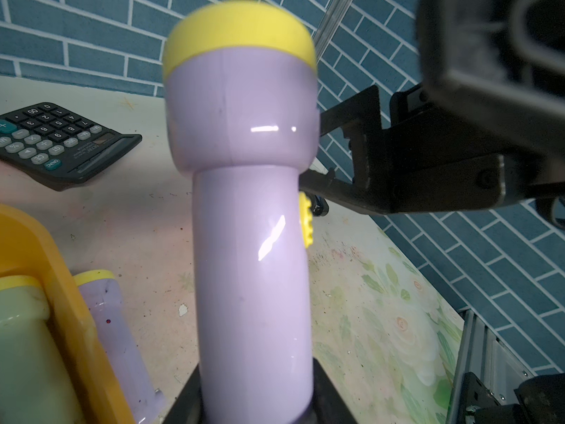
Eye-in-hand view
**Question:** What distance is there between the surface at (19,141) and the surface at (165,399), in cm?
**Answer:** roughly 29.9 centimetres

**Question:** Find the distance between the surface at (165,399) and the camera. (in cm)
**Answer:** roughly 18.5 centimetres

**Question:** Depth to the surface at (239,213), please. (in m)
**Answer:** roughly 0.061 metres

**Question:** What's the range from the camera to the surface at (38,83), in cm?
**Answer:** roughly 32.1 centimetres

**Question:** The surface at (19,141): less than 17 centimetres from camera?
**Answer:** no

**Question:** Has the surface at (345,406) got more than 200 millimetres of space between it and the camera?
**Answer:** no

